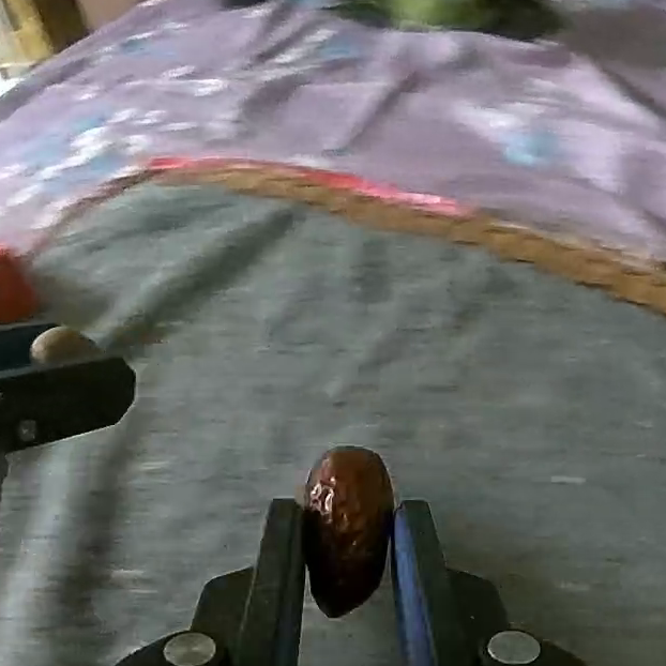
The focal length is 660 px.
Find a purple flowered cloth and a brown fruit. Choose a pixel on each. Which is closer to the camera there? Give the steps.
Purple flowered cloth: at (664, 127), depth: about 24.8 cm
Brown fruit: at (349, 495), depth: about 11.8 cm
Comparison: 11.8 < 24.8
Closer to the camera: brown fruit
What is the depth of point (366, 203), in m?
0.260
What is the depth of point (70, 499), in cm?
19.6
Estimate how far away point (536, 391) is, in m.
0.191
